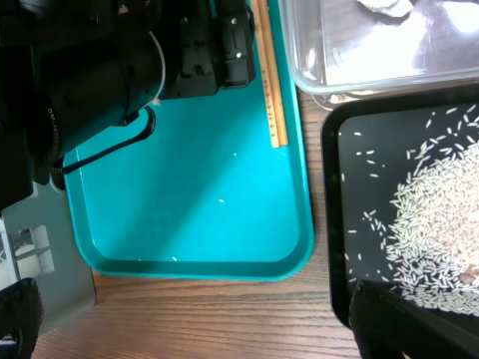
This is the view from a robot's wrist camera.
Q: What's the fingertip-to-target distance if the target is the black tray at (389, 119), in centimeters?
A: Looks like 24.6cm.
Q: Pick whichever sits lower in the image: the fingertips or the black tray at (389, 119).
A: In the image, the fingertips appear lower than the black tray at (389, 119).
